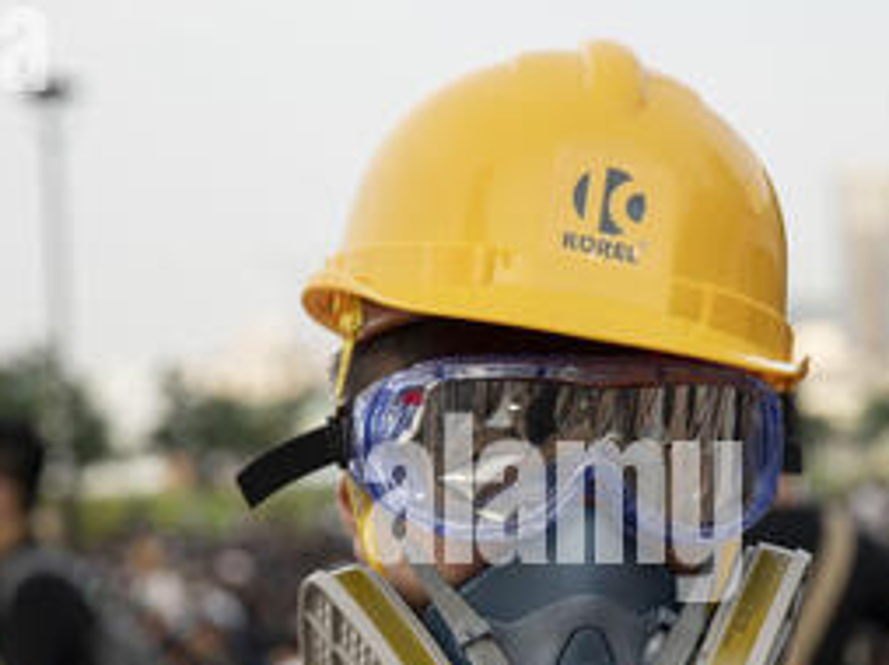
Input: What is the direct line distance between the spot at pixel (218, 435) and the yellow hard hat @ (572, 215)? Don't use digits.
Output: twenty-one centimetres
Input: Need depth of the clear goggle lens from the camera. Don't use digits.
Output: one hundred eight centimetres
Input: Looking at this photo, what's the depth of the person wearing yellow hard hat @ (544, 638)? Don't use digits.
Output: one hundred eight centimetres
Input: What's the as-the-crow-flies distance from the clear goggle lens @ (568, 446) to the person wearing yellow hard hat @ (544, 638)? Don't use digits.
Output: eight centimetres
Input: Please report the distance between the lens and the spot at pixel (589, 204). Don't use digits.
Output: one hundred five centimetres
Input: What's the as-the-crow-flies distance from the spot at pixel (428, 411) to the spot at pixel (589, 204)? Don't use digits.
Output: eleven centimetres
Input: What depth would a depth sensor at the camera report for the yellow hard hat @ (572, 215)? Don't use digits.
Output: one hundred five centimetres
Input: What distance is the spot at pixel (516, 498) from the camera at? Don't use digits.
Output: one hundred nine centimetres
